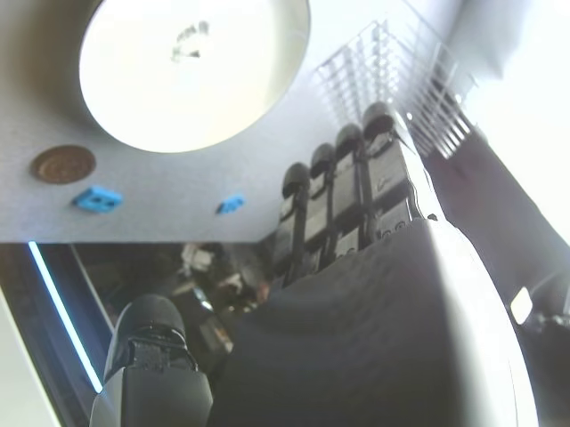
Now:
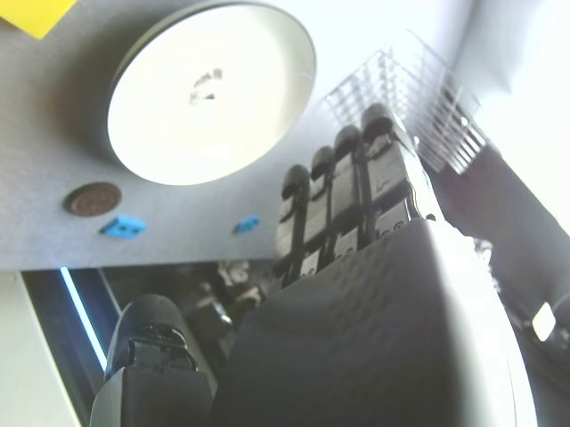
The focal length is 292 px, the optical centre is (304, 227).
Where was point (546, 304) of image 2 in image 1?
[524, 289]
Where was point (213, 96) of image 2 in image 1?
[198, 54]
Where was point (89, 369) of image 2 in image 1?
[63, 352]
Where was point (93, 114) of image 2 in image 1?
[63, 63]
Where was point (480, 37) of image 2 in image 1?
[475, 16]
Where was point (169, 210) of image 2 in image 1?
[148, 183]
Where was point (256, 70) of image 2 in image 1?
[245, 28]
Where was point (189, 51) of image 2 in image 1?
out of view
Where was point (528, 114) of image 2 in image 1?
[518, 99]
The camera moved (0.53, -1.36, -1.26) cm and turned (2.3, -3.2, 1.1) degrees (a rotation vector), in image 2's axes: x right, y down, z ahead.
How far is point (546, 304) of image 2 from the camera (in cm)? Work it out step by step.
Match in image 1: (524, 289)
Lens distortion: small
Corrected for the turn = (524, 289) rotated by (-2.3, 3.2, -1.1) degrees = (554, 300)
Parallax in x = 554 - 546 = 8 px, too small to triangulate
Depth ~ 62.2 cm
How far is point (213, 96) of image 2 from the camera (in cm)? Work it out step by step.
Match in image 1: (198, 54)
Lens distortion: small
Corrected for the turn = (198, 54) rotated by (-2.3, 3.2, -1.1) degrees = (215, 74)
Parallax in y = 74 - 96 = -22 px
Pixels from centre = 74 - 227 = -153 px
Depth = (focal length * move down - pixels from centre * move ahead) / parallax = (292 * (-1.36) - (-153) * (-1.26)) / (-22) = (-397.12 - 192.78) / (-22) = -589.9 / (-22) = 26.8 cm
